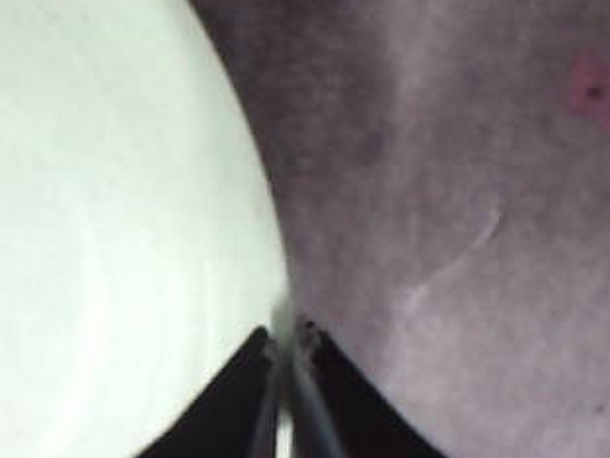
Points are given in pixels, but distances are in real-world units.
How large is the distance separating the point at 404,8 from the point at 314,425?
6.9 cm

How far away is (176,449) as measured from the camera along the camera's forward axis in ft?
0.305

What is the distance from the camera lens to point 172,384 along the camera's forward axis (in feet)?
0.538

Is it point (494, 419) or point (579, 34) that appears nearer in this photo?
point (579, 34)

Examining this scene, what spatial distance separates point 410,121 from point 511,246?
0.086ft

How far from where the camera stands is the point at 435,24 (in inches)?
5.41

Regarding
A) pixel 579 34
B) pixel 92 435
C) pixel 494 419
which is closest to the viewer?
pixel 579 34

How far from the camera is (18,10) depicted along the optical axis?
15.0 cm

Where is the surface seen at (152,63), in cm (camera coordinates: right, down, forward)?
(-2.6, -2.8, 14.7)

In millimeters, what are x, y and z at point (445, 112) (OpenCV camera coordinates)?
(23, -19, 141)

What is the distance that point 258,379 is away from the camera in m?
0.111

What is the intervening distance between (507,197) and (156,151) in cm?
6.0

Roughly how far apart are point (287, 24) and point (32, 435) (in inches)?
3.79

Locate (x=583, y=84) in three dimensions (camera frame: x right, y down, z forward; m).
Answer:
(0.043, -0.022, 0.134)

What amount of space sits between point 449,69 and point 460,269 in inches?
1.32

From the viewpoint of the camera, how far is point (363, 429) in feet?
0.326

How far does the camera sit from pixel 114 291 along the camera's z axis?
16.3 centimetres

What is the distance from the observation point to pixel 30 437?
177 mm

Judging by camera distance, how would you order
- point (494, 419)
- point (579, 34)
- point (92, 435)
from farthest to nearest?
point (92, 435)
point (494, 419)
point (579, 34)

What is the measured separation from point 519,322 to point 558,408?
0.016 m

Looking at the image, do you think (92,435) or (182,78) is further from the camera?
(92,435)

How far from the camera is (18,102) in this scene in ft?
0.512

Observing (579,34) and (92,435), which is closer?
(579,34)
